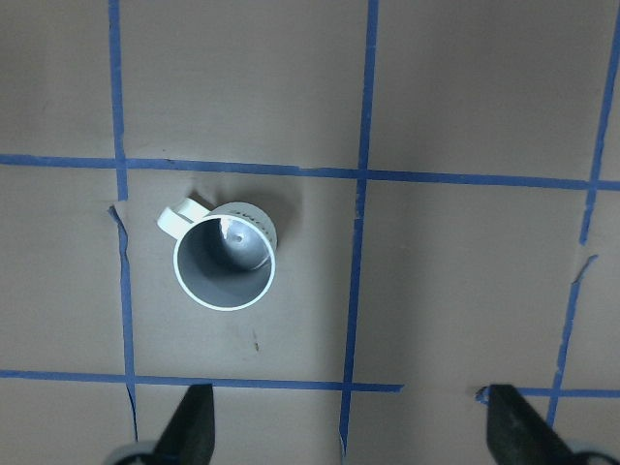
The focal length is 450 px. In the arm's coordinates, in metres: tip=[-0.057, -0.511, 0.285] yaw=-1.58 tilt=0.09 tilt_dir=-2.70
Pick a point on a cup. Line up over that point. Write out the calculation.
Cup: at (225, 249)
Where the gripper would land: (314, 232)
Offset right in the image ≈ -0.092 m
Offset up in the image ≈ -0.015 m
Image right, in the arm's axes = (cos(yaw), sin(yaw)) = (cos(-1.58), sin(-1.58)) = (-0.009, -1.000)
Image up, in the arm's axes = (-sin(yaw), cos(yaw)) = (1.000, -0.009)
Move = offset right × image right + offset up × image up = -0.092 × (-0.009, -1.000) + (-0.015) × (1.000, -0.009) = (-0.014, 0.092) m
New position = tip + move = (-0.057, -0.511) + (-0.014, 0.092) = (-0.071, -0.419) m
Distance to move = √((-0.014)² + 0.092²) = 0.093 m
Already lined up (within 0.02 m)? 0.093 ≥ 0.02, so no
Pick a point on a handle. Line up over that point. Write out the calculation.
Handle: at (175, 220)
Where the gripper would land: (314, 232)
Offset right in the image ≈ -0.118 m
Offset up in the image ≈ 0.030 m
Image right, in the arm's axes = (cos(yaw), sin(yaw)) = (cos(-1.58), sin(-1.58)) = (-0.009, -1.000)
Image up, in the arm's axes = (-sin(yaw), cos(yaw)) = (1.000, -0.009)
Move = offset right × image right + offset up × image up = -0.118 × (-0.009, -1.000) + 0.030 × (1.000, -0.009) = (0.031, 0.118) m
New position = tip + move = (-0.057, -0.511) + (0.031, 0.118) = (-0.026, -0.393) m
Distance to move = √(0.031² + 0.118²) = 0.122 m
Already lined up (within 0.02 m)? 0.122 ≥ 0.02, so no
